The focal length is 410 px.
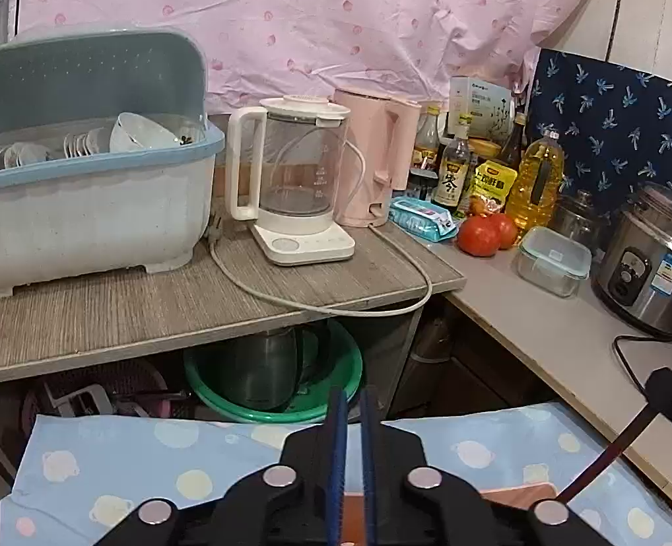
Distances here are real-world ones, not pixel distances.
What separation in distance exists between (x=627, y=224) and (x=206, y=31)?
84.3 centimetres

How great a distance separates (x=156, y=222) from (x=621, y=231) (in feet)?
2.603

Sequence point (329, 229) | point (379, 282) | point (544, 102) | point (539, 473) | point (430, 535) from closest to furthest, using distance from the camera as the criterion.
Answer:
1. point (430, 535)
2. point (539, 473)
3. point (379, 282)
4. point (329, 229)
5. point (544, 102)

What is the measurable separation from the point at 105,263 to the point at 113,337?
0.116m

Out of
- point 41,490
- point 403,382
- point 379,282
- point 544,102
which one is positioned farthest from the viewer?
point 544,102

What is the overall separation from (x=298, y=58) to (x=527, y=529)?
2.618ft

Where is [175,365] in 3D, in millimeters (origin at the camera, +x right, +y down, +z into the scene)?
(-295, 166, 690)

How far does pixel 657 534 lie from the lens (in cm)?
29.2

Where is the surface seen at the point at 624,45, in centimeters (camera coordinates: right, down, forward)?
(81.0, -66.5, 80.5)

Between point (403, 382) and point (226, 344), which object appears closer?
point (226, 344)

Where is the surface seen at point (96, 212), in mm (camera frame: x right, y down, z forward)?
(-275, -72, 405)

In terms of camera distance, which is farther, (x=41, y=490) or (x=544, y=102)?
(x=544, y=102)

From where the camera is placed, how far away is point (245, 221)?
2.154ft

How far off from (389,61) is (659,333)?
79.9cm

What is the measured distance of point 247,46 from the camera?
0.636 m

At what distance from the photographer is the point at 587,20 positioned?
0.874 metres

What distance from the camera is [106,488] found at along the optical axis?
297 millimetres

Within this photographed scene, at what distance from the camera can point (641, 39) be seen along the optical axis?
2.474ft

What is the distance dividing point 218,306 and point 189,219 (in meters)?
0.116

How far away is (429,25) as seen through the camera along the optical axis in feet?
2.645

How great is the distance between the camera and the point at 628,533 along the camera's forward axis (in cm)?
30.0

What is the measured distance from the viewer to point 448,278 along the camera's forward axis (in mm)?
631
